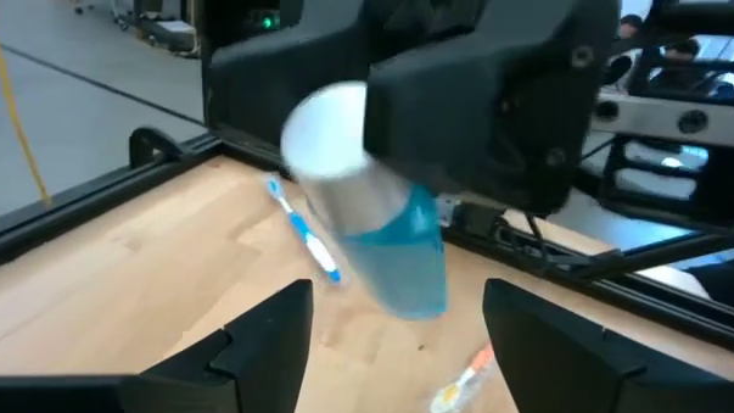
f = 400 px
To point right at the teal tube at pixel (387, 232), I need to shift 0.4 centimetres to the left and 2.5 centimetres up.
